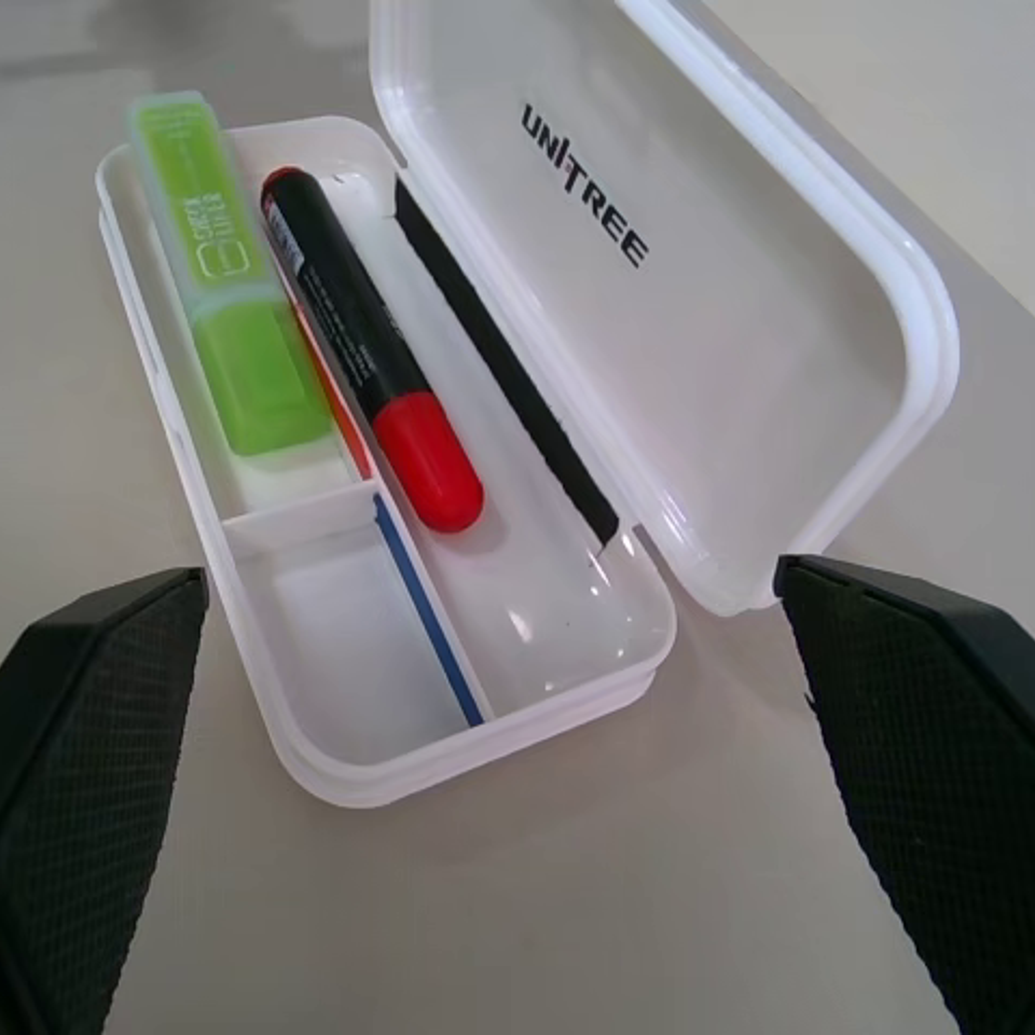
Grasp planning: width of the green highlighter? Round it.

~3 cm.

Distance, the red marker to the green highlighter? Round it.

~4 cm.

